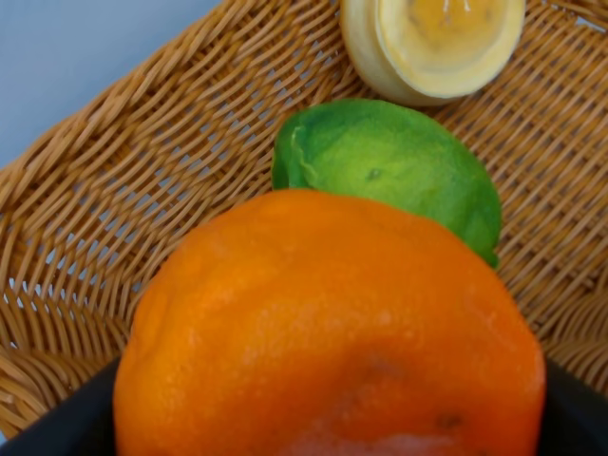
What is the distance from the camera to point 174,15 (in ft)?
1.04

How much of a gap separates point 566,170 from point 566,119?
2.5cm

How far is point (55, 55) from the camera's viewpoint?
32.0cm

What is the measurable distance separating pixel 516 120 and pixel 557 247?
6.1 cm

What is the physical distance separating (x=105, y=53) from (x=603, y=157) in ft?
0.82

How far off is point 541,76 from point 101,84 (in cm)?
21.8

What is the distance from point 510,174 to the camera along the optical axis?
245 mm

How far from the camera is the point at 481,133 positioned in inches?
10.04

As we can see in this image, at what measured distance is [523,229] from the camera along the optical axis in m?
0.23

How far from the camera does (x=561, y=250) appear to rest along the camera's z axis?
227 mm

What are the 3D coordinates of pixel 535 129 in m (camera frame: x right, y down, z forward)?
(0.100, -0.042, 0.251)

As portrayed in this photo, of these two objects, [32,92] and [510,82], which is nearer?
[510,82]

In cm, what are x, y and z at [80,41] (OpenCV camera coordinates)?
(-12.2, -10.2, 32.1)

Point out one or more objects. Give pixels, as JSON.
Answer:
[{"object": "orange fruit", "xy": [332, 332]}, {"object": "lime", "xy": [389, 171]}]

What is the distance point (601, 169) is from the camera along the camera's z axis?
0.781 feet

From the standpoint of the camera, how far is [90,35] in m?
0.32
